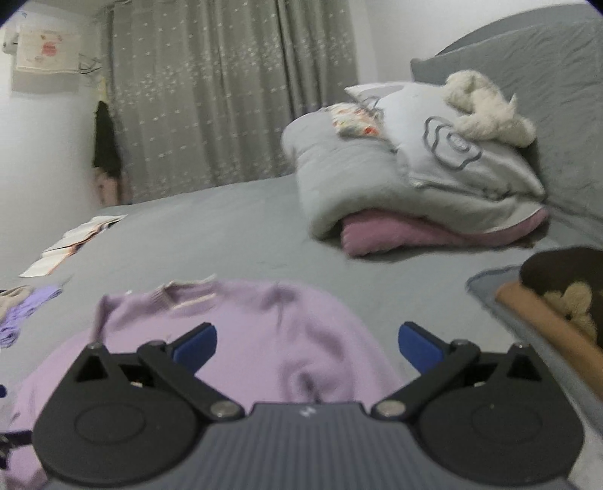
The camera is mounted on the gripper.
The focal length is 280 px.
Please tell me the depth of the pink blanket at x=415, y=234 as seen from the camera. [mm] Roughly is fine. -> 508 mm
More than 1000 mm between the camera and the grey curtain at x=211, y=94? (yes/no) -> yes
Which of the point at x=144, y=170 and the bed at x=234, y=226 is at the front, depth-wise? -> the bed at x=234, y=226
The point at x=99, y=332 is how far from the camera? [mm] Roughly is fine. -> 390 mm
Between the point at x=472, y=66 and the point at x=261, y=115, which is at greater depth? -> the point at x=261, y=115
